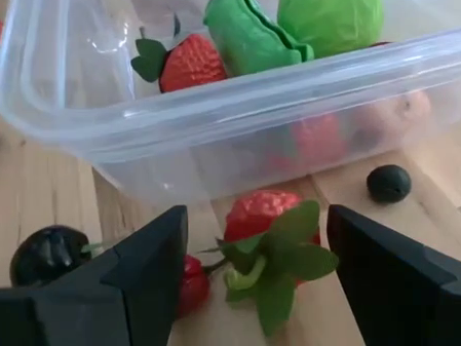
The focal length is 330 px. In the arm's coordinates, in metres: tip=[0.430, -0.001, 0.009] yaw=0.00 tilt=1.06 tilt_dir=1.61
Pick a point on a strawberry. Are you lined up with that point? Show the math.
Strawberry: at (267, 223)
Where the gripper would land, going straight down: (262, 219)
Gap right in the picture: about 0.001 m
Gap up in the picture: about -0.003 m
Picture right, in the arm's axes = (cos(yaw), sin(yaw)) = (cos(0.00), sin(0.00)) = (1.000, 0.000)
Picture up, in the arm's axes = (-sin(yaw), cos(yaw)) = (0.000, 1.000)
Move = gap right * picture right + gap up * picture up = 0.001 * (1.000, 0.000) + (-0.003) * (0.000, 1.000) = (0.001, -0.003) m
Goal = tip + move = (0.430, -0.001) + (0.001, -0.003) = (0.431, -0.004) m
Distance to move = sqrt(0.001^2 + (-0.003)^2) = 0.003 m
Lined up (within 0.02 m)? 0.003 < 0.02, so yes
